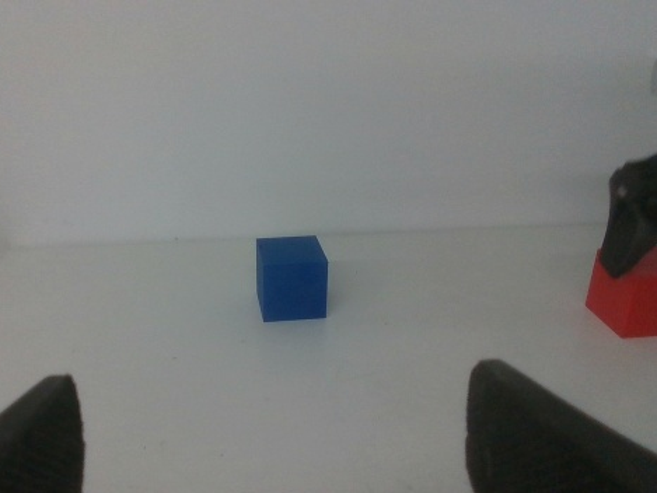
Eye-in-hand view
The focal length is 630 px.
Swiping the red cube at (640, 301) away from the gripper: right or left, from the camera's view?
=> right
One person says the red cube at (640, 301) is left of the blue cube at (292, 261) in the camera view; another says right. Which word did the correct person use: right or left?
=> right
